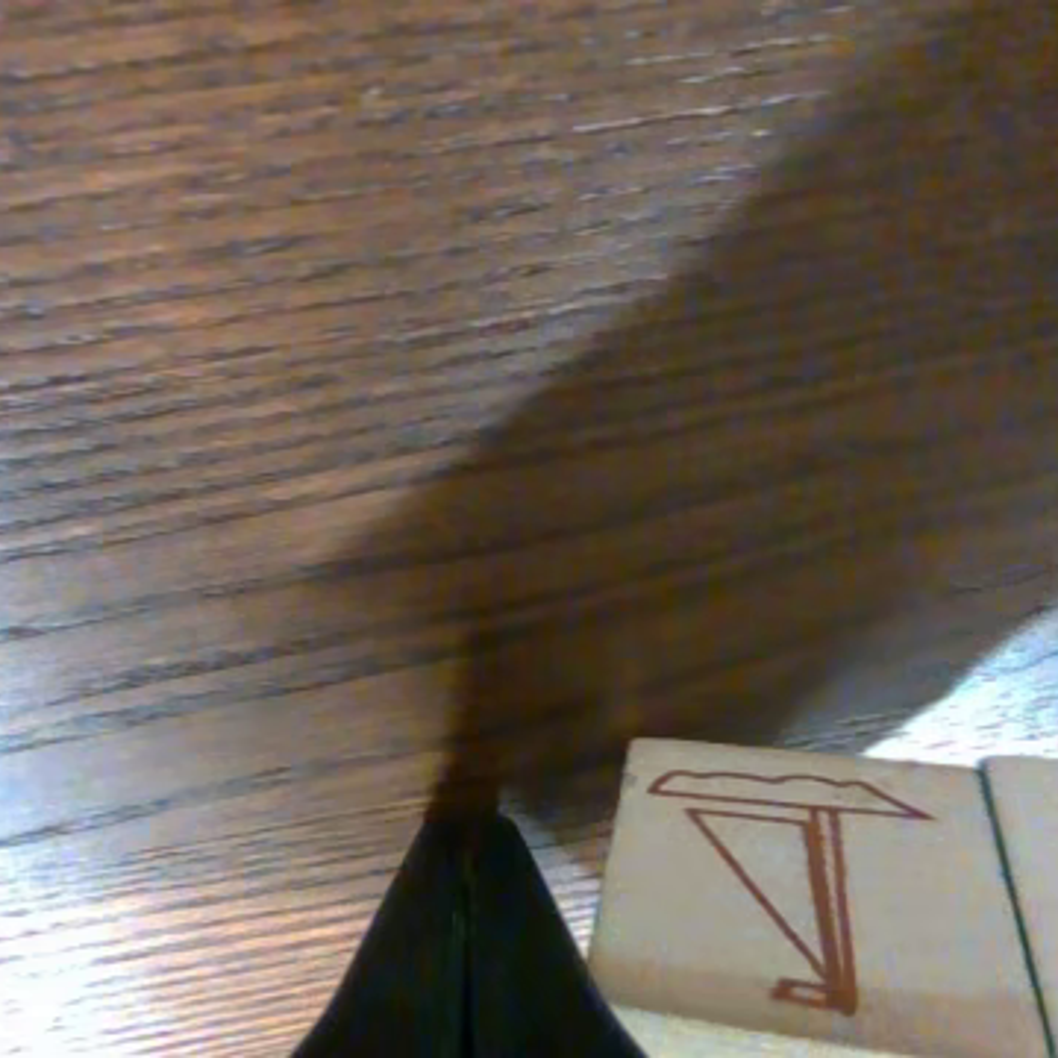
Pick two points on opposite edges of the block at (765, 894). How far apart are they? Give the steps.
Physical span ~ 3.1 cm
Endpoints: (607, 878), (1011, 919)
Span in pixels = sqrt((1011 - 607)**2 + (919 - 878)**2) = 406 px
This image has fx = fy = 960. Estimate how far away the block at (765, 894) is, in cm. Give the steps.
Distance = focal length * physical span / span in pixels = 960 * 3.1 / 406 = 7.3 cm
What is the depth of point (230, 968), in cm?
9.9
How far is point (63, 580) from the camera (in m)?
0.076
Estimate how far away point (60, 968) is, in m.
0.094
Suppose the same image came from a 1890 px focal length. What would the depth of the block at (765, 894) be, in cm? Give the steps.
Distance = focal length * physical span / span in pixels = 1890 * 3.1 / 406 = 14.4 cm
